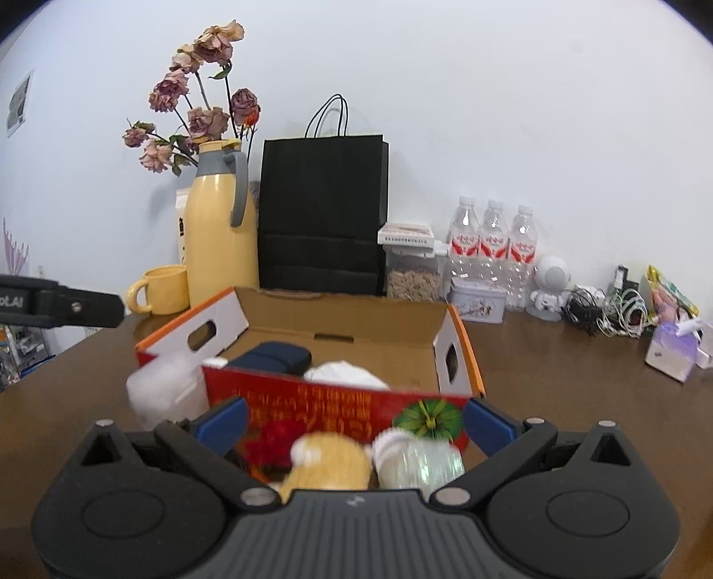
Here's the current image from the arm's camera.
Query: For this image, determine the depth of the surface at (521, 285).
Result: About 63.9 centimeters.
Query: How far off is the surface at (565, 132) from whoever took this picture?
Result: Roughly 53.3 centimeters from the viewpoint.
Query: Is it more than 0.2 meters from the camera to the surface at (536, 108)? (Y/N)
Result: Y
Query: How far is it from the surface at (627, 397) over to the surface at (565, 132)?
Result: It's about 56.2 centimeters.
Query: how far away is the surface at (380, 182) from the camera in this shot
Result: The camera is 56.0 centimeters from the surface at (380, 182).
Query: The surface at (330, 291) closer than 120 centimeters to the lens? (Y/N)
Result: Y
